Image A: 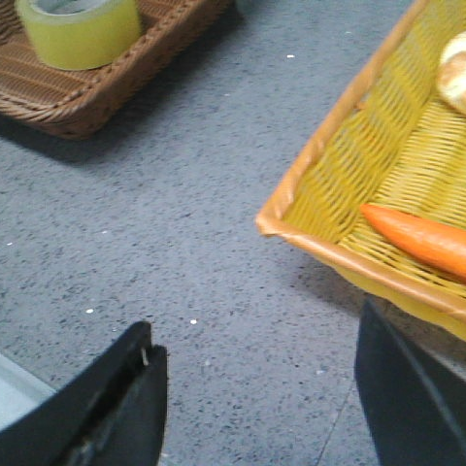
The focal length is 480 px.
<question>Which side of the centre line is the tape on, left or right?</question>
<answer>left</answer>
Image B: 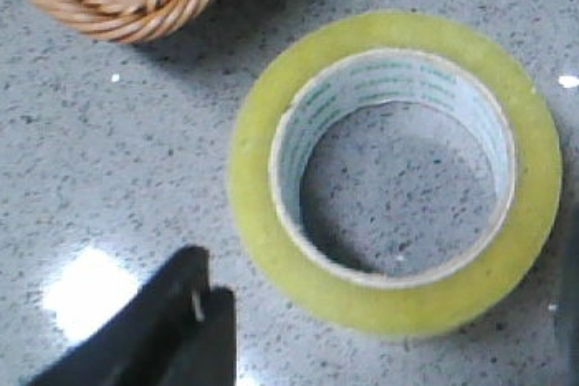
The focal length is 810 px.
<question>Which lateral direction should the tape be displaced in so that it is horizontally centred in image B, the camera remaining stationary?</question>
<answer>left</answer>
